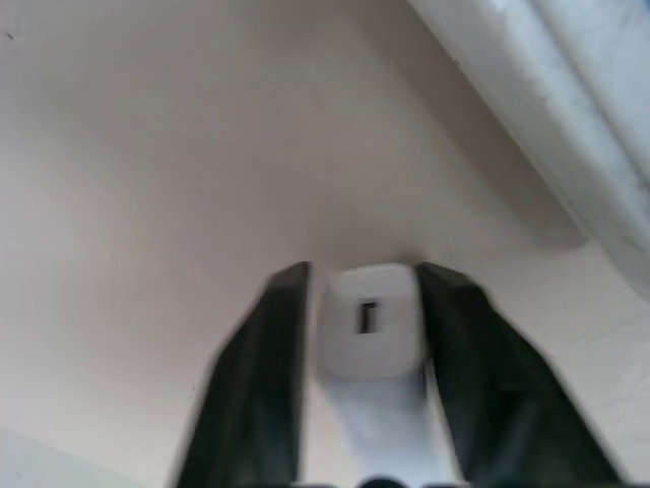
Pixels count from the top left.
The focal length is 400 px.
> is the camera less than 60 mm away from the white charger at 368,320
no
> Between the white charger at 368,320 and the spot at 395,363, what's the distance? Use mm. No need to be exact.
13 mm
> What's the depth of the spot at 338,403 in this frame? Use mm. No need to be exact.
87 mm
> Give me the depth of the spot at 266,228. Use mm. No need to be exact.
97 mm
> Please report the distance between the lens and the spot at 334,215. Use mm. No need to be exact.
94 mm
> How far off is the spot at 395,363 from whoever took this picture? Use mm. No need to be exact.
81 mm
